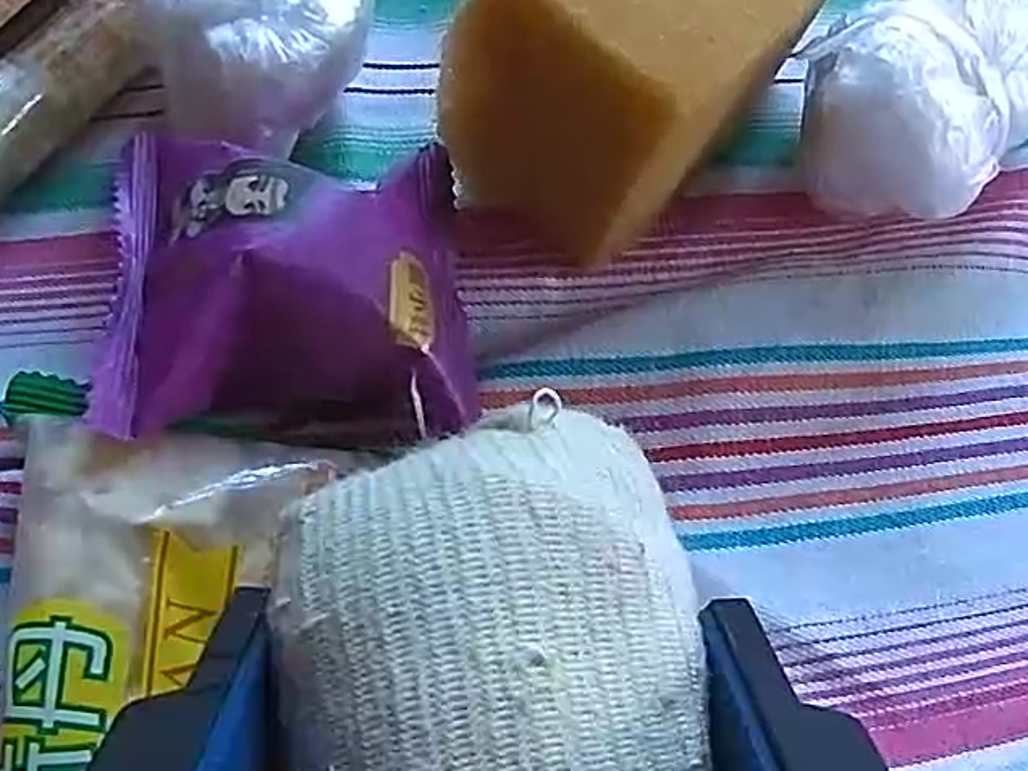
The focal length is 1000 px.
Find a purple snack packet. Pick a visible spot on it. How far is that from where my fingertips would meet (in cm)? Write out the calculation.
Where the fingertips would meet: pixel (496, 632), depth ≈ 12.9 cm
Purple snack packet: pixel (282, 294), depth ≈ 13.6 cm
Ahead = object depth - fingertip depth = 13.6 - 12.9 = 0.7 cm
Right of the fingertips ≈ -3.0 cm
Down from the fingertips ≈ -4.5 cm
Distance = √(ahead² + right² + down²) = √(0.7² + (-3.0)² + (-4.5)²) = 5.5 cm
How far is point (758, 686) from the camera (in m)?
0.093
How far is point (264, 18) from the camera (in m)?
0.155
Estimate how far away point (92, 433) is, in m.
0.134
